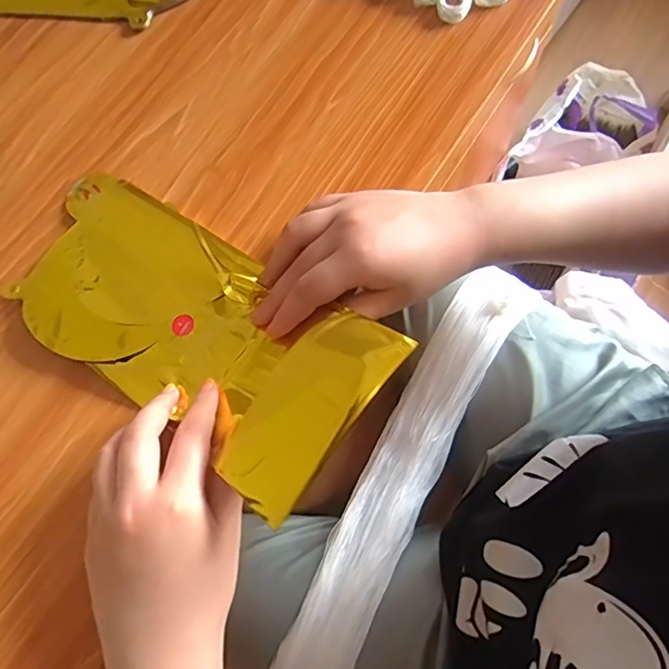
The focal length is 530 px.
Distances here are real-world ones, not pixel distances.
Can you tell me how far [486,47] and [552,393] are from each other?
320 mm

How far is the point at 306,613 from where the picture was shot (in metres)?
0.494

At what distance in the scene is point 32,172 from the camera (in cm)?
40.7

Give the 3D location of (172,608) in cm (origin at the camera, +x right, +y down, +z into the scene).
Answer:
(-8.4, 14.2, 28.4)

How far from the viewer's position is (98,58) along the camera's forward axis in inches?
17.00

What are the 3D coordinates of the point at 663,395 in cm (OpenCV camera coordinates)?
(31.3, 5.7, 49.2)

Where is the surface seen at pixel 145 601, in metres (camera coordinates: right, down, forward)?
(-0.096, 0.136, 0.281)

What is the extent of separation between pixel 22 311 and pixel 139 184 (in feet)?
0.393

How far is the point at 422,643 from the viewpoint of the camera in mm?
469

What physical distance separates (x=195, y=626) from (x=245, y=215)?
25.9cm

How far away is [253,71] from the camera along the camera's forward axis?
0.416 meters

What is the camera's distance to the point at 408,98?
40.1cm

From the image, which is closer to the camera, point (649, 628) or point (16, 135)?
point (649, 628)

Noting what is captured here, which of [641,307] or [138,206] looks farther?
[641,307]

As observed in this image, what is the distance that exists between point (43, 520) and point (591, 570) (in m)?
0.338

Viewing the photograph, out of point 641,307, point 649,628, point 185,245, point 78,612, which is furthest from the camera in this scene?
point 641,307

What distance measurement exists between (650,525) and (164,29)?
49.9 centimetres

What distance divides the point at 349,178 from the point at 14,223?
0.250 meters

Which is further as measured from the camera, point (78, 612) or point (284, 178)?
point (284, 178)

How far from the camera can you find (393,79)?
0.405 meters

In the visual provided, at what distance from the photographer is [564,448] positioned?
18.21 inches

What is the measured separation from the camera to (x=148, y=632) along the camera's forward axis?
28.0 centimetres

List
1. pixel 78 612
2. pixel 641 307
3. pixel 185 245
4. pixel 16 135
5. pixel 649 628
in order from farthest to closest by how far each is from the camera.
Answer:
pixel 641 307, pixel 16 135, pixel 185 245, pixel 78 612, pixel 649 628
